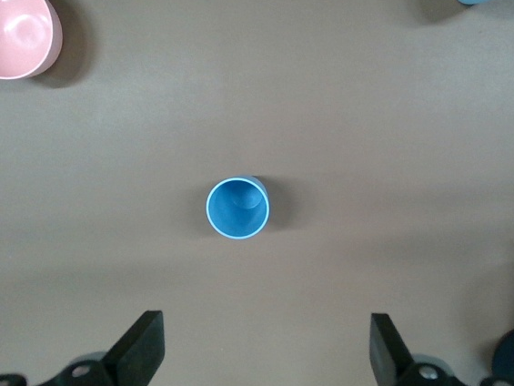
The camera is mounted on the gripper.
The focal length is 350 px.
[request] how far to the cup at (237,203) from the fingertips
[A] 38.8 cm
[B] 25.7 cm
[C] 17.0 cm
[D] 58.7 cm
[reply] A
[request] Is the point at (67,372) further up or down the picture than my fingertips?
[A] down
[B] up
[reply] A
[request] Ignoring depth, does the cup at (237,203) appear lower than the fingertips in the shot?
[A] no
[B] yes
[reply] A
